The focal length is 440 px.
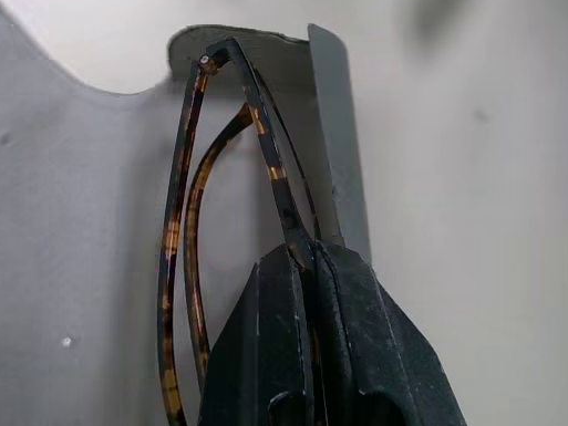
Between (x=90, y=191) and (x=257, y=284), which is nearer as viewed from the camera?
(x=257, y=284)

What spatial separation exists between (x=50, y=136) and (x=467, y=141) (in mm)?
142

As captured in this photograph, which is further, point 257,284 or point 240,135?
point 240,135

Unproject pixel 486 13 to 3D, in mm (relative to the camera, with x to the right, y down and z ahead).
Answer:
(79, -78, 175)

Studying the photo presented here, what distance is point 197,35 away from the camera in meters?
0.125

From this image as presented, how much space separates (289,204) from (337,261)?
0.021m

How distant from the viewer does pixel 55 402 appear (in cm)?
11.0

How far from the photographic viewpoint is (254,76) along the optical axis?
10.3cm

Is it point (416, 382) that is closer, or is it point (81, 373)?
point (416, 382)

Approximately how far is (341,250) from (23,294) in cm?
9.3

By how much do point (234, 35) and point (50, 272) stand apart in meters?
0.085

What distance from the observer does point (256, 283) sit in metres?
0.076

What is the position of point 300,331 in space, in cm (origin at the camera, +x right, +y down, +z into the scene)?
(0.2, 1.8, 6.6)

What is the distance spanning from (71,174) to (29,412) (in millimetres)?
71

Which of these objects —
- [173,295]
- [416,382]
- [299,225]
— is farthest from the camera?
[173,295]

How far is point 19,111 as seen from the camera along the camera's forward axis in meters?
0.148

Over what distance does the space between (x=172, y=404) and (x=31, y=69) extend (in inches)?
5.09

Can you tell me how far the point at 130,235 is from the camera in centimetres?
13.0

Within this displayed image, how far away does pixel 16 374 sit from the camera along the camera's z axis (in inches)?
4.37

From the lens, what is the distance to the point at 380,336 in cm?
6.5

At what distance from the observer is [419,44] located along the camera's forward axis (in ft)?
0.550

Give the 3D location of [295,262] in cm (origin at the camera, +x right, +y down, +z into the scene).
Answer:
(0.2, 0.9, 8.3)

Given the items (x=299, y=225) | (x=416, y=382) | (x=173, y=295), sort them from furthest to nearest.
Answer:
1. (x=173, y=295)
2. (x=299, y=225)
3. (x=416, y=382)
